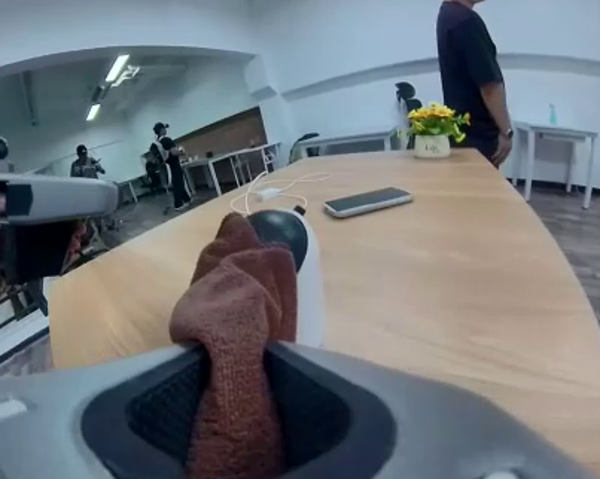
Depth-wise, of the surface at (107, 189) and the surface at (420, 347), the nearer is the surface at (107, 189).
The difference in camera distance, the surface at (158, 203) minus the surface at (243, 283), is four hundred forty-nine centimetres.
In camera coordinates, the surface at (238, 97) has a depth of three hundred thirty-five centimetres.
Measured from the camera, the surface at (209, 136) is four hundred one centimetres away.
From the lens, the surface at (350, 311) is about twenty-one centimetres away.
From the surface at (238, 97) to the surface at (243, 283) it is four hundred eighteen centimetres.
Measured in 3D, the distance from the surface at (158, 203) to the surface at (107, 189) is five hundred fifty-six centimetres.
